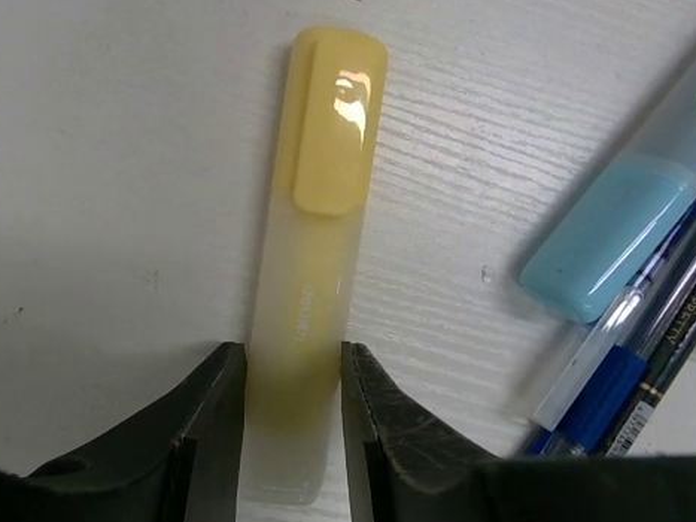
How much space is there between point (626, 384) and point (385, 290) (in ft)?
0.23

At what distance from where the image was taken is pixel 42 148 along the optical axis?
5.51 inches

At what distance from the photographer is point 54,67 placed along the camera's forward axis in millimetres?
140

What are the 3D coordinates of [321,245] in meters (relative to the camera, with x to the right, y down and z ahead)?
(-0.007, -0.004, 0.144)

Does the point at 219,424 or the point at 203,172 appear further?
the point at 203,172

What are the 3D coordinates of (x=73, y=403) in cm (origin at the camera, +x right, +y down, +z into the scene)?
(-7.0, 3.6, 14.3)

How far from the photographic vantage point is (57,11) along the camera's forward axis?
0.14 metres

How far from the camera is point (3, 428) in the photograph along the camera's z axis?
141mm

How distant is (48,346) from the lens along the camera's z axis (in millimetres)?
142

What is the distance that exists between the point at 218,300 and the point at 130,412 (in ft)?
0.12

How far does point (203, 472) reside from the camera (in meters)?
0.09

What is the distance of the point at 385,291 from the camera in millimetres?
156

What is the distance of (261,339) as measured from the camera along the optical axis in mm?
148

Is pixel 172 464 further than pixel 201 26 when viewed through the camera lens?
No

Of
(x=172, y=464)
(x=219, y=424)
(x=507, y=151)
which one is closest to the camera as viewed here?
(x=172, y=464)

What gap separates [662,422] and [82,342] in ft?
0.54

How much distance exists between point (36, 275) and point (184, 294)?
3.7 cm

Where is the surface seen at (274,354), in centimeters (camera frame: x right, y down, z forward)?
(-1.9, 2.4, 14.7)

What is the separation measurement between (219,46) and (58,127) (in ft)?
0.15

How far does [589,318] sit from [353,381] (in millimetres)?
71

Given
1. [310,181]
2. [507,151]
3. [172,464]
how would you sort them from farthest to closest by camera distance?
[507,151] > [310,181] > [172,464]

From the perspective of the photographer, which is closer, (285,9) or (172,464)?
(172,464)

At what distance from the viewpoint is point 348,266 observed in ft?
0.49
